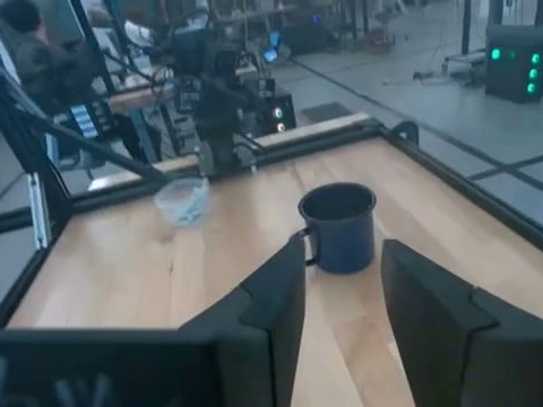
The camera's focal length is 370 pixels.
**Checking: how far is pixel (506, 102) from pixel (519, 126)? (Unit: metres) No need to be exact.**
The vector from pixel (506, 102) to pixel (519, 126) has a length of 0.6 m.

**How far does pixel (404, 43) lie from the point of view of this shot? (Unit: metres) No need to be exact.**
From the viewpoint of this photo, pixel (404, 43) is 4.8 m away.

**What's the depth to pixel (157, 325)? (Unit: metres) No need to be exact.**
Pixel (157, 325) is at a depth of 0.5 m.

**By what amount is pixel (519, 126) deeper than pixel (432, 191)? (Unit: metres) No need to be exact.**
From the viewpoint, pixel (519, 126) is farther than pixel (432, 191) by approximately 2.0 m.

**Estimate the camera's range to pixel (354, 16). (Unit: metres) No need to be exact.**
Pixel (354, 16) is at a depth of 4.9 m.

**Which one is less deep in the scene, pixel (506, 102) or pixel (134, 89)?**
In the comparison between pixel (506, 102) and pixel (134, 89), the closer to the camera is pixel (134, 89).

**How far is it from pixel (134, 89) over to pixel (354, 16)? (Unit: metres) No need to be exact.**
Pixel (134, 89) and pixel (354, 16) sit about 3.9 m from each other.

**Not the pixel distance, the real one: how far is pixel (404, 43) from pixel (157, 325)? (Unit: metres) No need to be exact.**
distance from pixel (404, 43) to pixel (157, 325) is roughly 5.3 m

